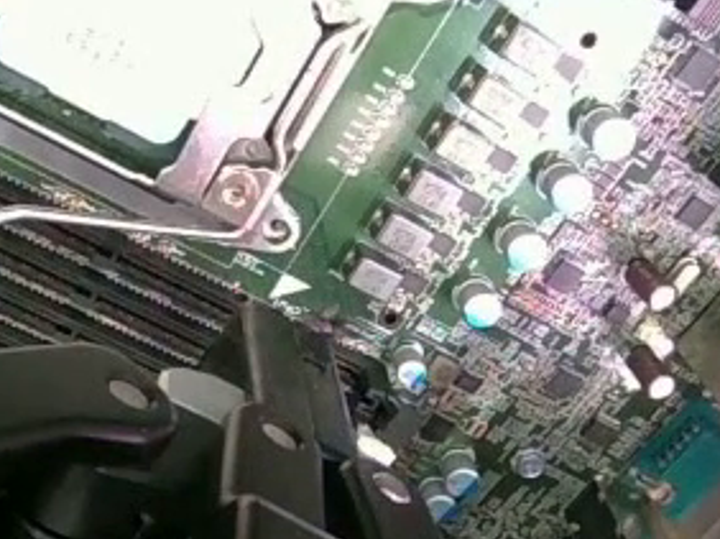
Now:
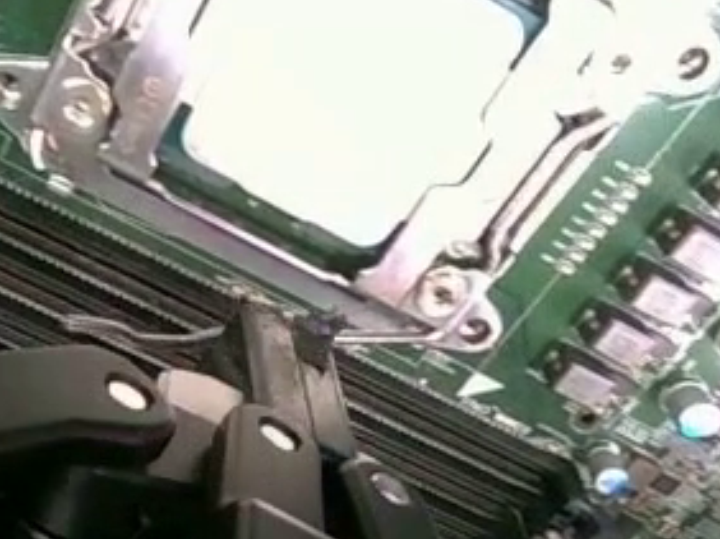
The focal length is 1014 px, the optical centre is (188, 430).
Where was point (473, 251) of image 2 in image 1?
[262, 152]
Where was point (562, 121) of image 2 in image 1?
[323, 26]
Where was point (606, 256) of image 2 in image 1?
[386, 159]
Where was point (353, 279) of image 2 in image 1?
[156, 178]
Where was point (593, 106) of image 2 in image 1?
[350, 12]
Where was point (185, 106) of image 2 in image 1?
out of view
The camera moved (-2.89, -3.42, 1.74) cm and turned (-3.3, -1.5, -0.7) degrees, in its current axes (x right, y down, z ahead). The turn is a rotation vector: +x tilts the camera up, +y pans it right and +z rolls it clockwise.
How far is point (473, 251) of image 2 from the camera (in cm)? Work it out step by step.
Same point in image 1: (262, 152)
Lens distortion: small
Without the rotation = (262, 152) rotated by (3.3, 1.5, 0.7) degrees = (294, 89)
Parallax in x = 294 − 473 = -179 px
Pixels from centre = 294 − 188 = 106 px
Depth = (focal length × move right − pixels from centre × move ahead) ÷ parallax = (1014 × (-2.89) − 106 × 1.74) ÷ (-179) = (-2930.46 − 184.44) ÷ (-179) = -3114.9 ÷ (-179) = 17.4 cm
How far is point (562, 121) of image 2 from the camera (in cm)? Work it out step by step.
Same point in image 1: (323, 26)
Lens distortion: small
Without the rotation = (323, 26) rotated by (3.3, 1.5, 0.7) degrees = (359, -43)
Parallax in x = 359 − 562 = -203 px
Pixels from centre = 359 − 188 = 171 px
Depth = (focal length × move right − pixels from centre × move ahead) ÷ parallax = (1014 × (-2.89) − 171 × 1.74) ÷ (-203) = (-2930.46 − 297.54) ÷ (-203) = -3228 ÷ (-203) = 15.9 cm
